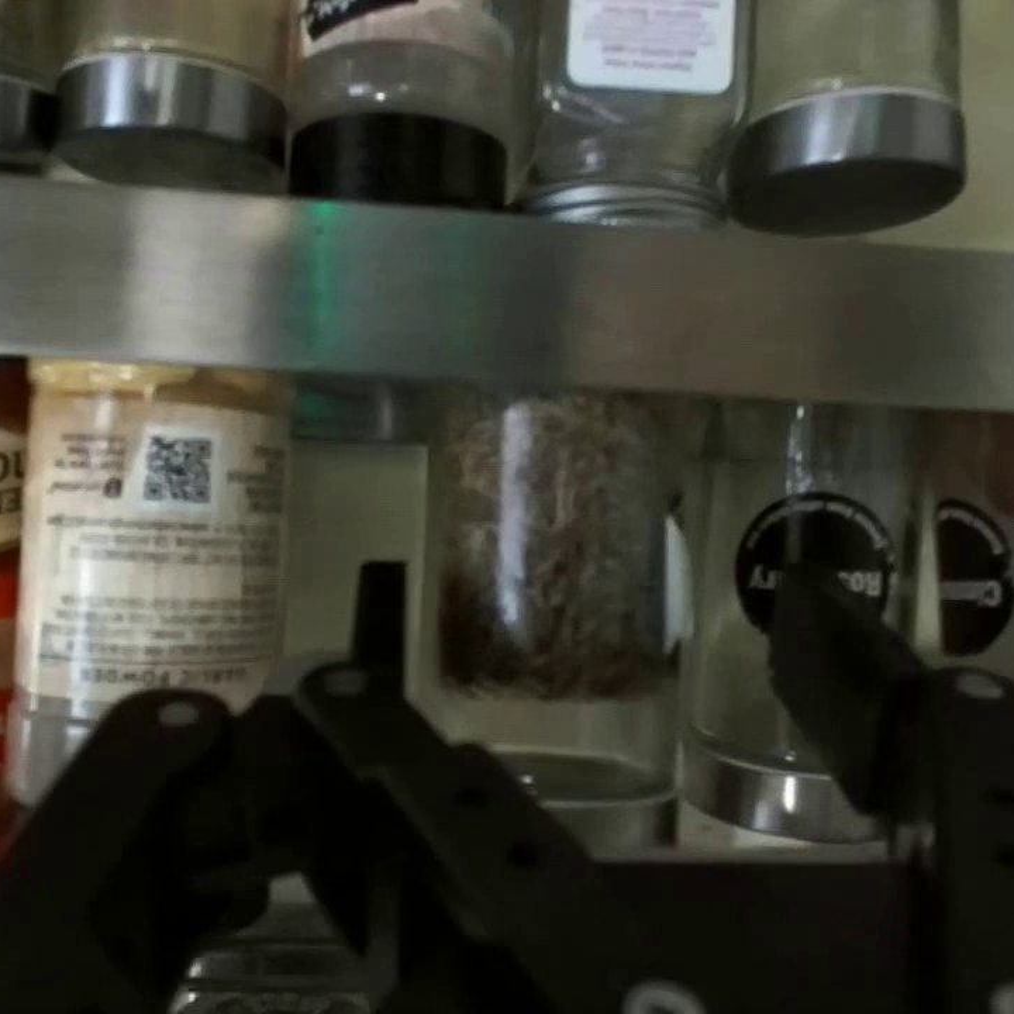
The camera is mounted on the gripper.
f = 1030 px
1. Is the dried herb at <551, 509> more than 20 mm wide, edge to edge? Reply YES or NO.
YES
2. What's the 3D distance the spice bottle at <157, 438> to the dried herb at <551, 509>? Tell me briefly.
Somewhere around 61 mm.
